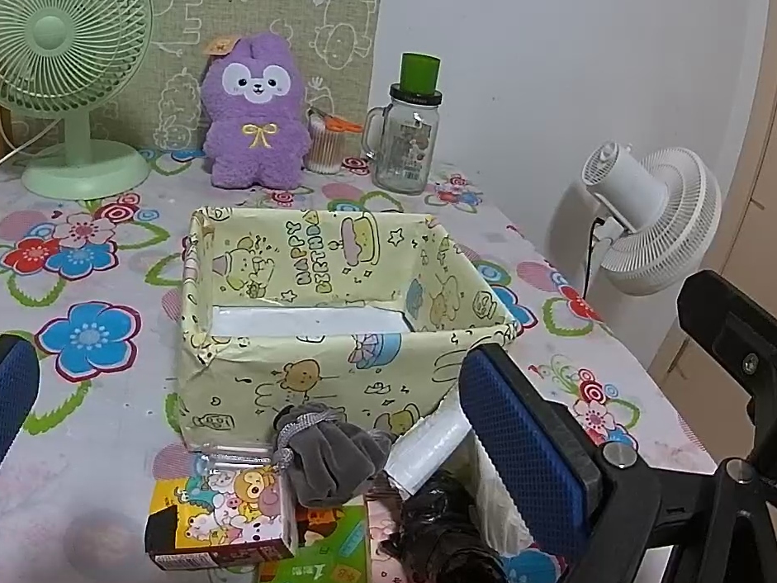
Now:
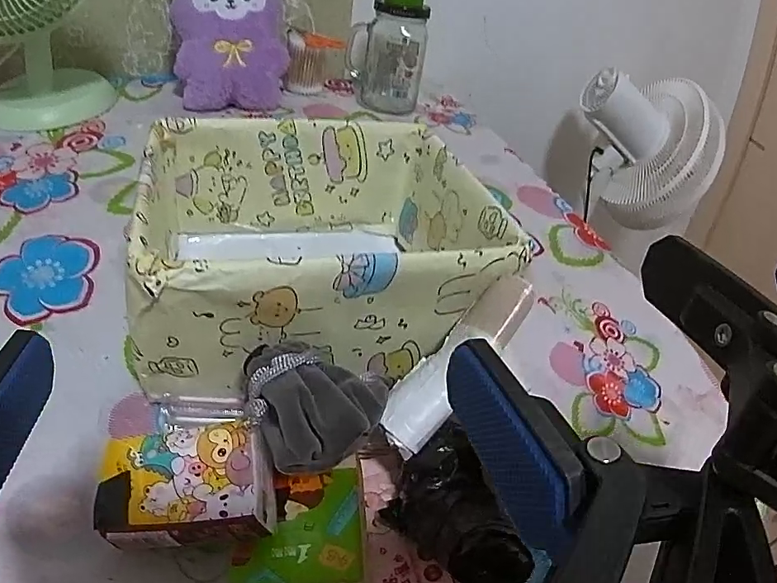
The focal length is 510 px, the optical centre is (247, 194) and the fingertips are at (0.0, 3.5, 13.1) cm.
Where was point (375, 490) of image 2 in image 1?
[378, 526]
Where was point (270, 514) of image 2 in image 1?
[293, 540]
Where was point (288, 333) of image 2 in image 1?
[310, 396]
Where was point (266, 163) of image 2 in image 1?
[291, 248]
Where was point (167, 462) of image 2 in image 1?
[209, 498]
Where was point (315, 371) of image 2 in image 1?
[332, 426]
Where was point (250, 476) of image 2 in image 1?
[278, 508]
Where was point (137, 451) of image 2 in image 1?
[183, 489]
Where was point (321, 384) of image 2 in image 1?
[337, 437]
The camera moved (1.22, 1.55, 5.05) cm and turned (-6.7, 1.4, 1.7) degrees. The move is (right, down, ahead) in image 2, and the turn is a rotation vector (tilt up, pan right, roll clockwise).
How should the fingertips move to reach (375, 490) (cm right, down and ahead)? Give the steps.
Match in image 1: (378, 526)
Lens distortion: too large to triangulate
Depth ≈ 20.3 cm
Right of the camera ≈ 6.0 cm
Down from the camera ≈ 13.8 cm
From the fingertips = (right, down, depth) - fingertips = (6.0, 13.8, 20.3) - (0.0, 3.5, 13.1) = (6.0, 10.3, 7.2) cm
Is that point where the fingertips would close? no
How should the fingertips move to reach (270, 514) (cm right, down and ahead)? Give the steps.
Match in image 1: (293, 540)
Lens distortion: too large to triangulate
Depth ≈ 17.0 cm
Right of the camera ≈ 0.9 cm
Down from the camera ≈ 12.5 cm
From the fingertips = (right, down, depth) - fingertips = (0.9, 12.5, 17.0) - (0.0, 3.5, 13.1) = (0.9, 9.0, 3.9) cm
Is that point where the fingertips would close? no
